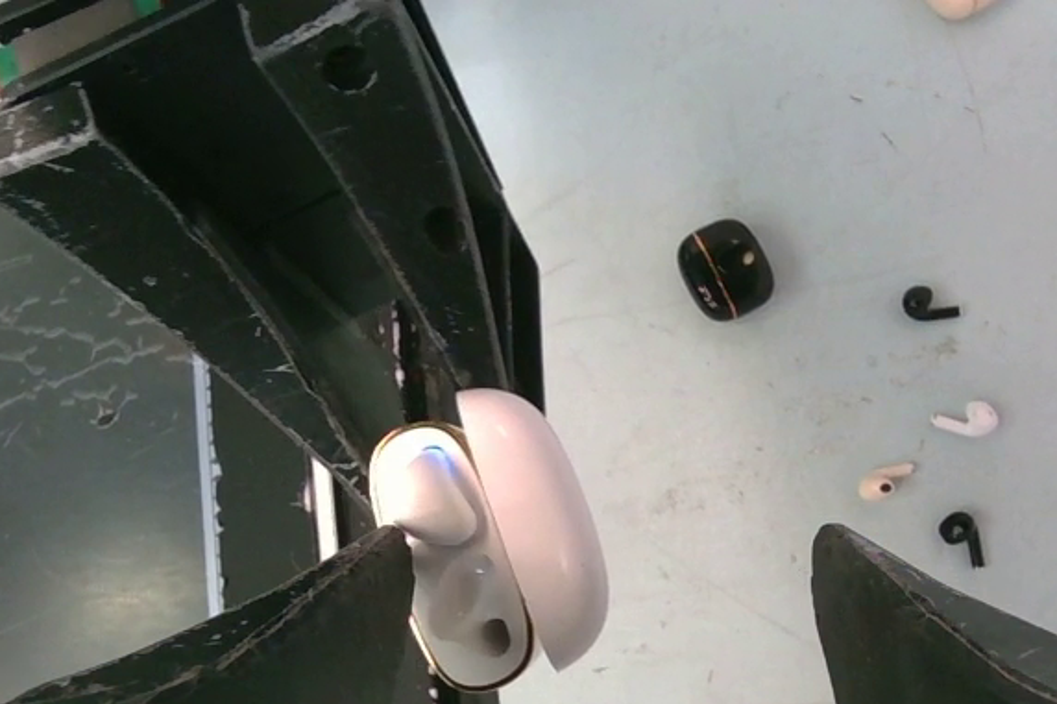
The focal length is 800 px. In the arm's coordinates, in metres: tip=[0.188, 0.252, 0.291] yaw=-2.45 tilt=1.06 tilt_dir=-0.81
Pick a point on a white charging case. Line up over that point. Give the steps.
White charging case: pixel (533, 581)
Going straight down, the gripper lands at: (608, 540)
Gap right in the picture ≈ -0.011 m
Gap up in the picture ≈ -0.007 m
Picture right, in the arm's axes = (cos(yaw), sin(yaw)) = (cos(-2.45), sin(-2.45)) = (-0.770, -0.638)
Picture up, in the arm's axes = (-sin(yaw), cos(yaw)) = (0.638, -0.770)
Move = gap right · picture right + gap up · picture up = -0.011 · (-0.770, -0.638) + (-0.007) · (0.638, -0.770) = (0.004, 0.012) m
Goal = tip + move = (0.188, 0.252) + (0.004, 0.012) = (0.192, 0.264) m
Distance to move = √(0.004² + 0.012²) = 0.013 m
Lined up before the move (within 0.02 m)? 0.013 < 0.02, so yes
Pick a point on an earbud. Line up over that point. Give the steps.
Earbud: pixel (978, 425)
Going straight down, the gripper lands at: (608, 540)
Gap right in the picture ≈ 0.159 m
Gap up in the picture ≈ 0.072 m
Picture right, in the arm's axes = (cos(yaw), sin(yaw)) = (cos(-2.45), sin(-2.45)) = (-0.770, -0.638)
Picture up, in the arm's axes = (-sin(yaw), cos(yaw)) = (0.638, -0.770)
Move = gap right · picture right + gap up · picture up = 0.159 · (-0.770, -0.638) + 0.072 · (0.638, -0.770) = (-0.076, -0.157) m
Goal = tip + move = (0.188, 0.252) + (-0.076, -0.157) = (0.112, 0.095) m
Distance to move = √((-0.076)² + (-0.157)²) = 0.174 m
Lined up before the move (within 0.02 m)? 0.174 ≥ 0.02, so no
